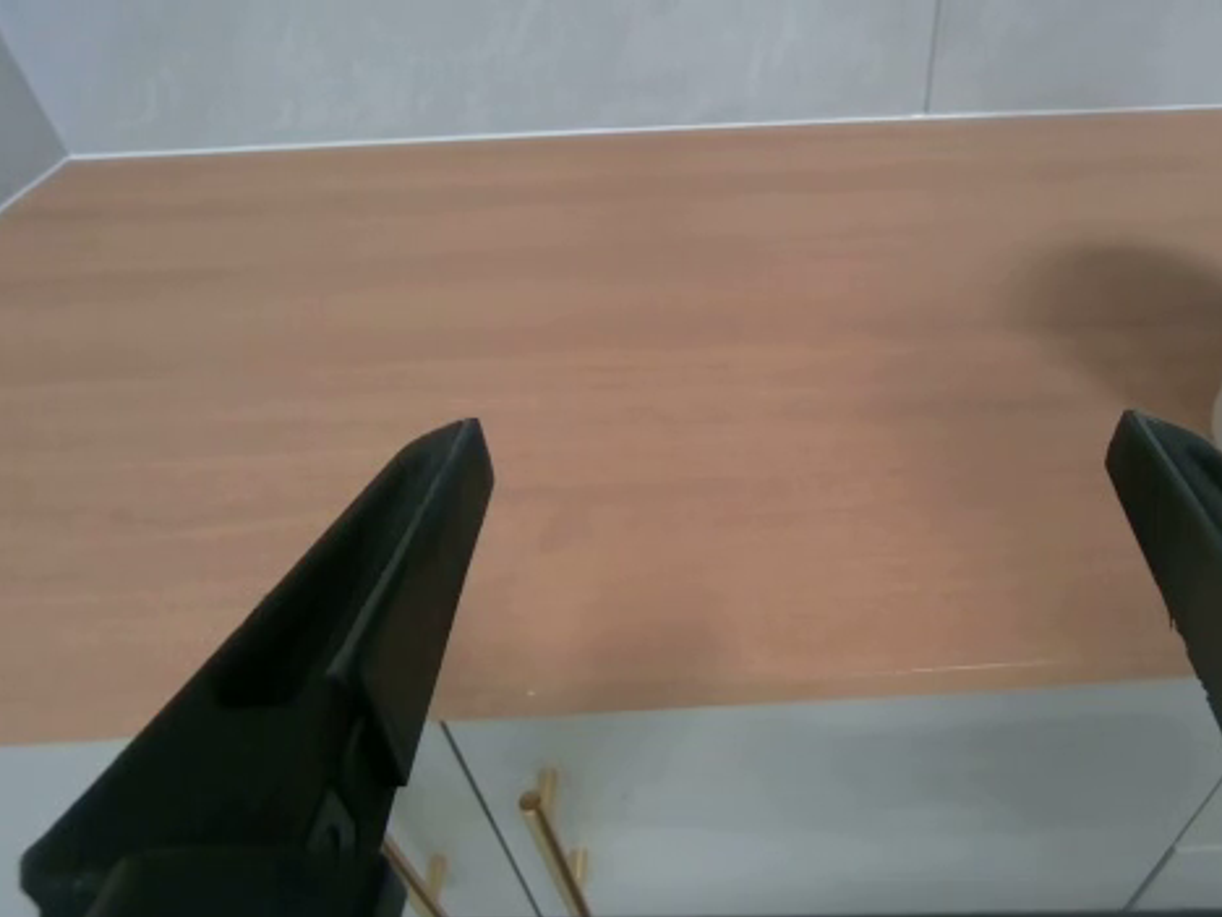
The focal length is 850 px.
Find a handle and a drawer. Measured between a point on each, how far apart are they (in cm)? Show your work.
Handle: pixel (567, 863), depth ≈ 46.4 cm
Drawer: pixel (1009, 800), depth ≈ 45.9 cm
Offset across the image ≈ 24.2 cm
Depth offset = 46.4 - 45.9 = 0.5 cm
Distance = sqrt(offset across the image^2 + depth offset^2) = sqrt(24.2^2 + 0.5^2) = 24.2 cm
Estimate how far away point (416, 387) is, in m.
0.492
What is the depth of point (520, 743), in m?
0.355
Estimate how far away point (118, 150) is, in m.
0.746
